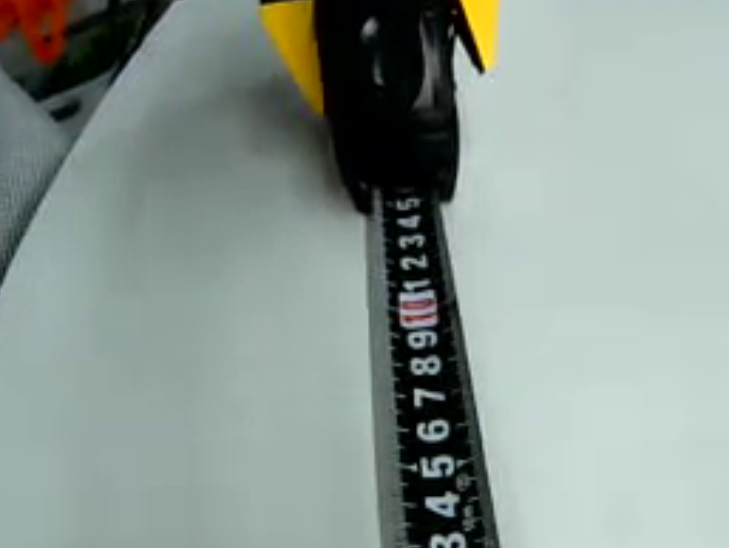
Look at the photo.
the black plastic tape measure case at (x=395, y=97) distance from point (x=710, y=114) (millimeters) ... 158
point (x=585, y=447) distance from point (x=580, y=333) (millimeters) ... 38
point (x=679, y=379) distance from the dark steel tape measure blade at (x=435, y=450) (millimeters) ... 73
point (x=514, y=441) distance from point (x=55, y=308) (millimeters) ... 185
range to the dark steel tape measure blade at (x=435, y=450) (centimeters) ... 14.3
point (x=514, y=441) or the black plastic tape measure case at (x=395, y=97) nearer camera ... point (x=514, y=441)
